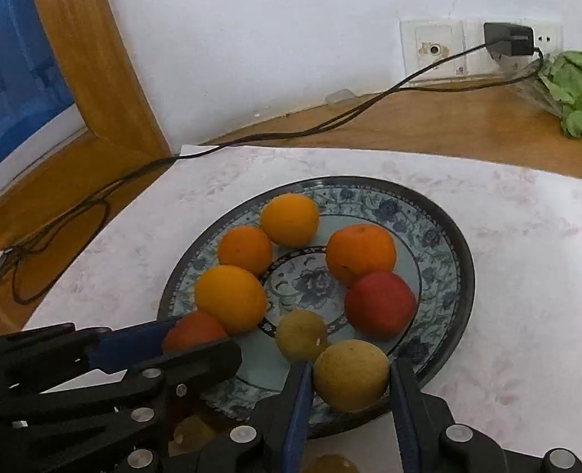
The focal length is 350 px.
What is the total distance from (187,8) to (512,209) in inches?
16.01

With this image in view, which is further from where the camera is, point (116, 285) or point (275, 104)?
point (275, 104)

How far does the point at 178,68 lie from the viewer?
1.278 feet

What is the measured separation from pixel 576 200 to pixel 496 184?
6.3 cm

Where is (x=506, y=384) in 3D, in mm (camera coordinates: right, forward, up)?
(91, 118, -62)

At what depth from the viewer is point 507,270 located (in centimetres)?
16.1

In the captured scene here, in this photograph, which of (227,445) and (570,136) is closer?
(227,445)

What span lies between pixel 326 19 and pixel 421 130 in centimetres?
19.4

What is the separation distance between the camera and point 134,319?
8.72 inches

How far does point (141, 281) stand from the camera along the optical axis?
0.823ft

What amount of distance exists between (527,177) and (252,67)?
33.8cm

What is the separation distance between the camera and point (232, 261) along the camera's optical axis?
189 millimetres

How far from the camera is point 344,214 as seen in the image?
0.737 feet

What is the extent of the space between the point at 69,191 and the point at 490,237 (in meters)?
0.536

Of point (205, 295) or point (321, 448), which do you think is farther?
point (205, 295)

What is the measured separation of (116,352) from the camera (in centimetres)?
13.9

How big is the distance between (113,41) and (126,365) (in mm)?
390

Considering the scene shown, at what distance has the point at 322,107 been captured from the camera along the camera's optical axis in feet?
1.409

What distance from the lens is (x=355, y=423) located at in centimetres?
11.2

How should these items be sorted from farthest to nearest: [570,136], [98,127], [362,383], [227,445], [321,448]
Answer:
[98,127], [570,136], [321,448], [362,383], [227,445]

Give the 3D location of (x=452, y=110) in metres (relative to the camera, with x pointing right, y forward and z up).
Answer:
(0.170, 0.335, 0.145)

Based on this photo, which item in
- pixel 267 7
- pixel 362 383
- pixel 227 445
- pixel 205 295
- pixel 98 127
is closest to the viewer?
pixel 227 445

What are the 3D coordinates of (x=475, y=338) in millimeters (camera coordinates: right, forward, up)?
(85, 140, -47)
